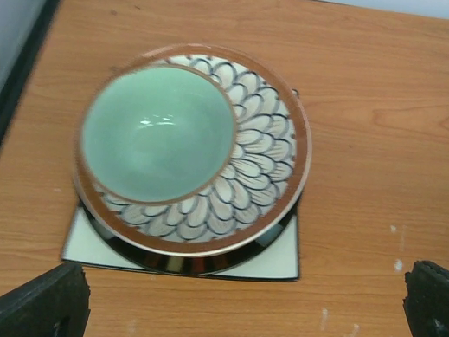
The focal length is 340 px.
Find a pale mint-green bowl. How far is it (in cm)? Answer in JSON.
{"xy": [157, 139], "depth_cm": 31.0}
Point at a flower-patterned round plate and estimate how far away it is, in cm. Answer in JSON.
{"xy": [257, 184], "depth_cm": 31.0}
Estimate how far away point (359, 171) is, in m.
0.39
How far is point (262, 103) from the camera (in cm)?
33.5
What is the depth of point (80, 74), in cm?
40.4
